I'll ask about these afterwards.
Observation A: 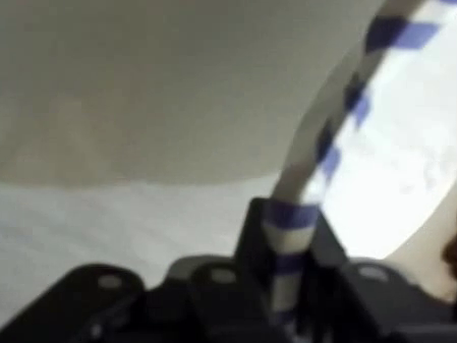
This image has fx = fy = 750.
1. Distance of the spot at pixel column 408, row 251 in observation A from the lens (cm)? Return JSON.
{"value_cm": 22.5}
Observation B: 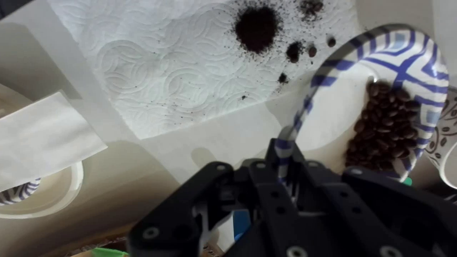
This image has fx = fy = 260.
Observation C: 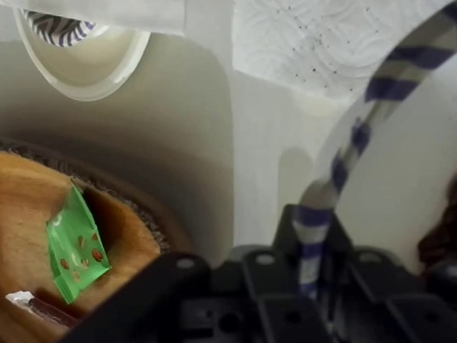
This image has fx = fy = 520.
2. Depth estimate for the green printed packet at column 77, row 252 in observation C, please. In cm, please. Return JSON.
{"value_cm": 48.4}
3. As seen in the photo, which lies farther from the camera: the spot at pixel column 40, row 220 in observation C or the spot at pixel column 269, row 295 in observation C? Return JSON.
{"value": "spot at pixel column 40, row 220 in observation C"}
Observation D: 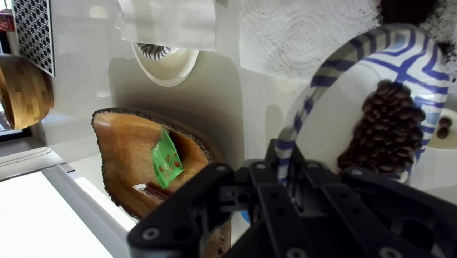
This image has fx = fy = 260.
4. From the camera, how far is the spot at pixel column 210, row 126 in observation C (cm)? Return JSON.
{"value_cm": 39.8}
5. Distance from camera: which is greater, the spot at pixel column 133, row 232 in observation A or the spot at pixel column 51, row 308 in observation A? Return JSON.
{"value": "spot at pixel column 133, row 232 in observation A"}
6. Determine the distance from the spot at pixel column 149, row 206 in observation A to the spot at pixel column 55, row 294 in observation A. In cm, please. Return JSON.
{"value_cm": 9.9}
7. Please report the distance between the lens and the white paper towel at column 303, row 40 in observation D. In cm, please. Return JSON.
{"value_cm": 29.8}
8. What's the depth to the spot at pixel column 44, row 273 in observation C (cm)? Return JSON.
{"value_cm": 57.7}
